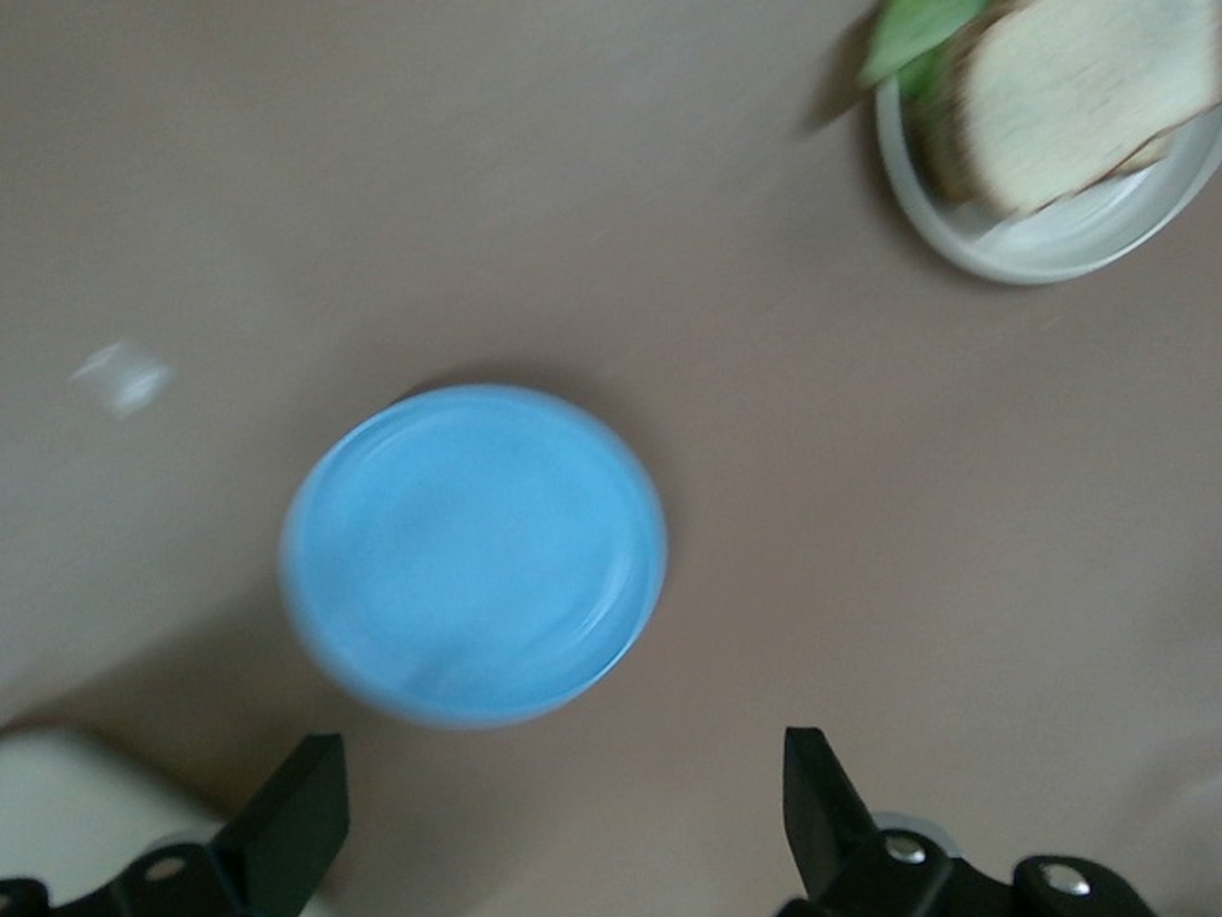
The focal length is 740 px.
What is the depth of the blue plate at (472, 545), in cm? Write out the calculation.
Physical size ≈ 20.1 cm
Edges: (352, 433), (598, 679)
Apparent size = √((598 − 352)² + (679 − 433)²) = 348 px
Depth = focal length × physical size ÷ apparent size = 740 × 20.1 ÷ 348 = 42.7 cm
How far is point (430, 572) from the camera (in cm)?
42.0
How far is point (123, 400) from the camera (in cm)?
37.7
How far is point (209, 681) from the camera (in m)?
0.432
